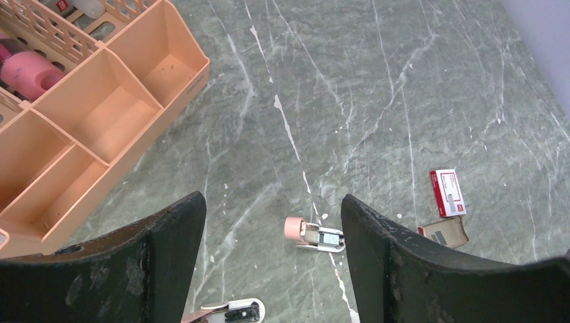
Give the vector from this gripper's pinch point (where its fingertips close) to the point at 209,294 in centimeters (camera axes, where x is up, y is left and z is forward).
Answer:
(-12.1, 7.3, 15.5)

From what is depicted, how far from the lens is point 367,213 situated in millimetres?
111

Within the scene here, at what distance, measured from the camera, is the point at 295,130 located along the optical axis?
1.295 ft

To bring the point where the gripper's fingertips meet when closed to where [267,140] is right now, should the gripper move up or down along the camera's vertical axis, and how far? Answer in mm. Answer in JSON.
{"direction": "up", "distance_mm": 46}

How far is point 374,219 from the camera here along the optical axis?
105 millimetres

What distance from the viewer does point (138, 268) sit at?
81mm

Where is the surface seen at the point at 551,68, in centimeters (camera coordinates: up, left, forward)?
(21.1, -59.5, 63.9)

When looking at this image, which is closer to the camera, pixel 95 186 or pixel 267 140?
pixel 95 186

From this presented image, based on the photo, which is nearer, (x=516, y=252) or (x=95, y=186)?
(x=95, y=186)

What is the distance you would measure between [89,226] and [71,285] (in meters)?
0.287

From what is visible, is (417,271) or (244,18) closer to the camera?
(417,271)

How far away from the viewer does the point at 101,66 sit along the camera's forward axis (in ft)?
0.890

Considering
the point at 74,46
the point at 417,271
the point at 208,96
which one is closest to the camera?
the point at 417,271

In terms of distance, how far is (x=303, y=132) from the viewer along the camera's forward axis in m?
0.397

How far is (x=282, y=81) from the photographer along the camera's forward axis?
0.413 meters

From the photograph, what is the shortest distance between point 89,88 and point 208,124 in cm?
12.9

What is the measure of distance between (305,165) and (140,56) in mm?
233

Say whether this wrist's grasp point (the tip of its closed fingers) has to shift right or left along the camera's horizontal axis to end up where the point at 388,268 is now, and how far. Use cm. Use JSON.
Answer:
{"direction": "right", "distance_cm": 3.6}

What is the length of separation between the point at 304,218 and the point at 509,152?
15.92 inches

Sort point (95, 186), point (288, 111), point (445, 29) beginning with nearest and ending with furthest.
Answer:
point (95, 186)
point (288, 111)
point (445, 29)

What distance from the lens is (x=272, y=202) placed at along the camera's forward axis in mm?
355

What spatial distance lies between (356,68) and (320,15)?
10.8 cm

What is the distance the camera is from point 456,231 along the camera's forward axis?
40.8 cm

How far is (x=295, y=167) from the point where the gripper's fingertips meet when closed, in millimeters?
230

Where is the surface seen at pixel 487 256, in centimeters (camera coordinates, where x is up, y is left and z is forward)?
(-13.7, -29.8, 42.1)

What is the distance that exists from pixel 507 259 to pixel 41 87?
2.079 ft

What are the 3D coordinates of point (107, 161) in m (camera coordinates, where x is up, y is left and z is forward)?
(0.002, 0.179, 0.291)
